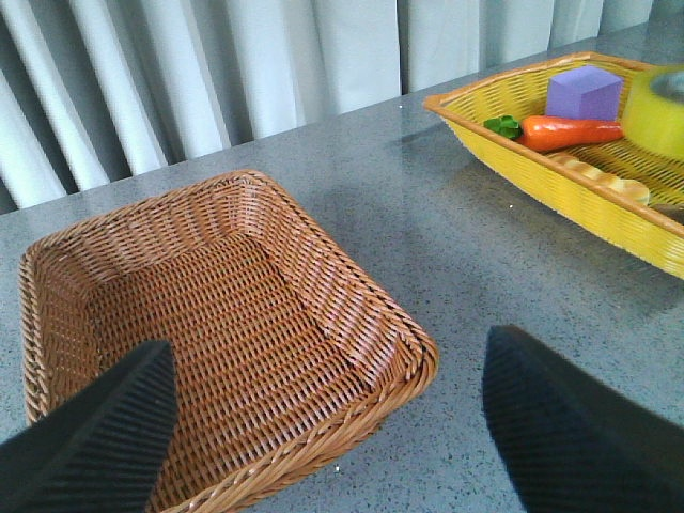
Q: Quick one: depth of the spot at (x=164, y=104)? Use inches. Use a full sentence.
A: From where the picture was taken, the spot at (x=164, y=104) is about 27.7 inches away.
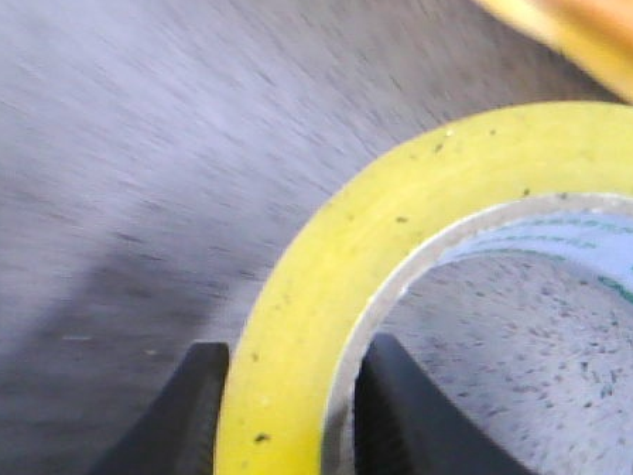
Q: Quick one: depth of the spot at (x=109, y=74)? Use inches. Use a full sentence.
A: From where the picture was taken, the spot at (x=109, y=74) is about 9.3 inches away.
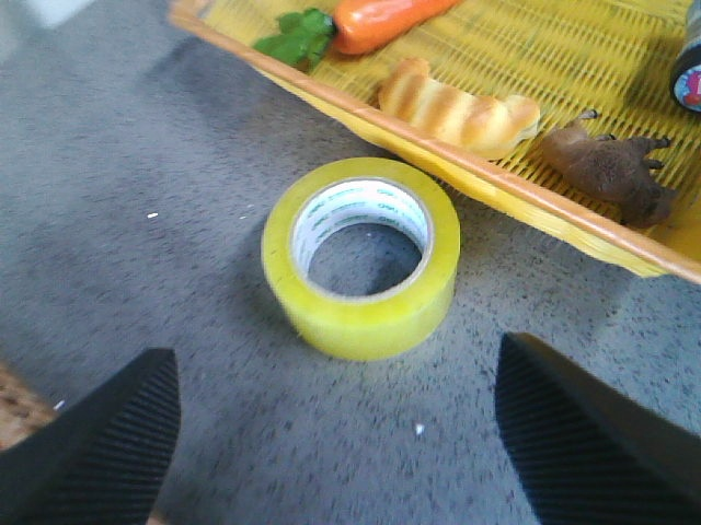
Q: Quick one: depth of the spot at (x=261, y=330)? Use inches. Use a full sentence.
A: From where the picture was taken, the spot at (x=261, y=330) is about 12.7 inches away.
